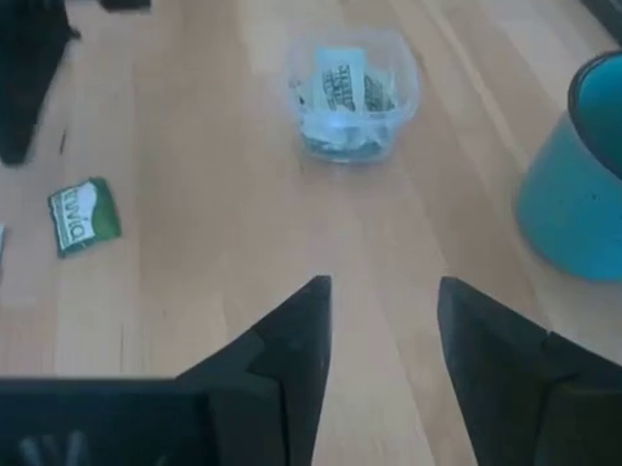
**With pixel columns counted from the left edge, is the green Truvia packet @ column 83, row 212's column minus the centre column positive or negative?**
negative

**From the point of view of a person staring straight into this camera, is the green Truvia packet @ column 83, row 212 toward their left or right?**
right

